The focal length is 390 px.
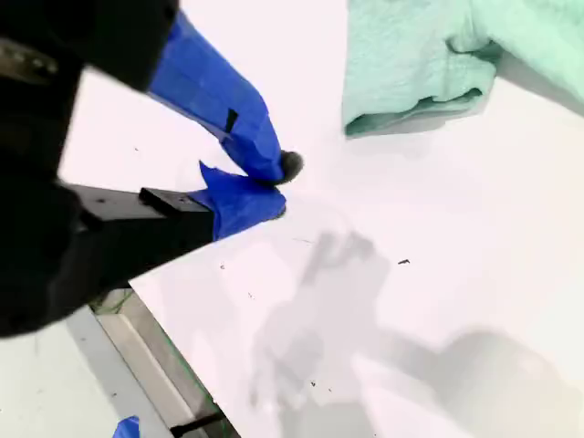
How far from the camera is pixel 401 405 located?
0.166 metres

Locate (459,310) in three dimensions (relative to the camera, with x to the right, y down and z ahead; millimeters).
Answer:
(59, 44, 158)

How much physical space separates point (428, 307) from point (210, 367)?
0.487 feet

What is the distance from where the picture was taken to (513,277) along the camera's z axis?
0.148 meters

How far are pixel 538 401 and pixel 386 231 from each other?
8.7 centimetres

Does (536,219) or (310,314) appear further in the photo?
(310,314)

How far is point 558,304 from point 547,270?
13 millimetres

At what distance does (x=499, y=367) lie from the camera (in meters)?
0.147

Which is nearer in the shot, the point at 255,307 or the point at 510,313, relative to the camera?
the point at 510,313

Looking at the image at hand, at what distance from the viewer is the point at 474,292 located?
156 mm

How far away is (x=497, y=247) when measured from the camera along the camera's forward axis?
15.2 cm

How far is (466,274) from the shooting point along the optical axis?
0.158 metres

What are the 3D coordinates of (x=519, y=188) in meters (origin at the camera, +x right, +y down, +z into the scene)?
(0.078, -0.009, 0.150)

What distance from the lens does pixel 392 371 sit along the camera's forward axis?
171mm

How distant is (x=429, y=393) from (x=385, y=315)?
3.6cm

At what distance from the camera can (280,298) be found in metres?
0.217

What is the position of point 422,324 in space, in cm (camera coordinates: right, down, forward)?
(4.6, 5.2, 16.6)

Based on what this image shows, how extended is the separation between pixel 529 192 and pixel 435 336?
0.236ft

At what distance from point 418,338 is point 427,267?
3.3 cm

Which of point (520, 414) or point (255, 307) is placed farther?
point (255, 307)

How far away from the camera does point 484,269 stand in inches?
6.08
